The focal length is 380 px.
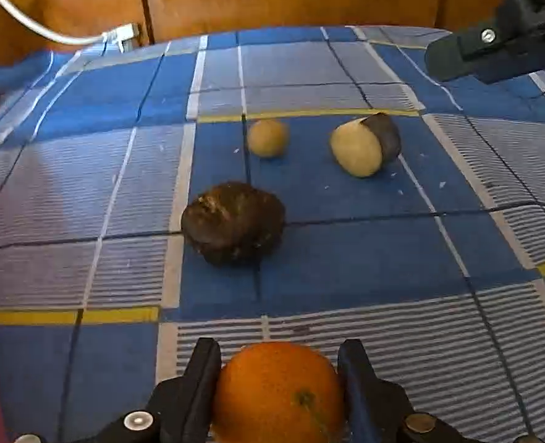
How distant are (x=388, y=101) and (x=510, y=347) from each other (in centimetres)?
21.1

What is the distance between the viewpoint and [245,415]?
0.291 feet

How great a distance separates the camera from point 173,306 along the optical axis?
0.15m

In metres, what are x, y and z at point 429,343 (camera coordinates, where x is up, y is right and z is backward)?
(-0.048, 0.062, -0.136)

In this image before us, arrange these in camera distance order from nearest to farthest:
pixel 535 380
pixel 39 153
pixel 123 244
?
1. pixel 535 380
2. pixel 123 244
3. pixel 39 153

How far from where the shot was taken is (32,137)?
0.26 metres

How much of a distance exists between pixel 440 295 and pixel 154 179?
16.5cm

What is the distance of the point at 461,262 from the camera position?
165 millimetres

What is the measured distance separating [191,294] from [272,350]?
0.07 m

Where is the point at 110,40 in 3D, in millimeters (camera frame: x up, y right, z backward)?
(221, -193, -392)

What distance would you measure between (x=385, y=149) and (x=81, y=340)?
0.18 metres

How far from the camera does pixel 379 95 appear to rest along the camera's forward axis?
0.946 ft

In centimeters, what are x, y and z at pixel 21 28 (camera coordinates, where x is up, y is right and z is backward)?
(26.4, -33.0, -37.5)

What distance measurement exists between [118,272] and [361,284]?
110mm

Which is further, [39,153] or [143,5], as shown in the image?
[143,5]

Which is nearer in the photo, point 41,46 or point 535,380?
point 535,380

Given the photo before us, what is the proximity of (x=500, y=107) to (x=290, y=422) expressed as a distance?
0.32m

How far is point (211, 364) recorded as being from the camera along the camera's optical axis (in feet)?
0.33

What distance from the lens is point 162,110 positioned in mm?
275

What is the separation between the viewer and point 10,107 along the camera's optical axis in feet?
1.06

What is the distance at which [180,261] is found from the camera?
16.9cm

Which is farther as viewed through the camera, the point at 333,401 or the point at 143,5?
the point at 143,5

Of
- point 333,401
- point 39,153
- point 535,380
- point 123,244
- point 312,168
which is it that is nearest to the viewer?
point 333,401
